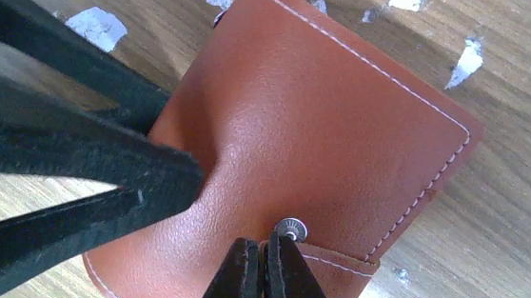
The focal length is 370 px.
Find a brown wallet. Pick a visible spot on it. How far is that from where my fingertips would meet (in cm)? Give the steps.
Where the fingertips would meet: pixel (263, 258), depth ≈ 9.6 cm
Brown wallet: pixel (304, 126), depth ≈ 9.7 cm
Ahead = object depth − fingertip depth = 9.7 − 9.6 = 0.1 cm
Right of the fingertips ≈ 1.1 cm
Down from the fingertips ≈ -3.4 cm
Distance = √(ahead² + right² + down²) = √(0.1² + 1.1² + (-3.4)²) = 3.6 cm
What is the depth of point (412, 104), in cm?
9.5
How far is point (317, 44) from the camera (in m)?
0.096
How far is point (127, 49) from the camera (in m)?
0.126
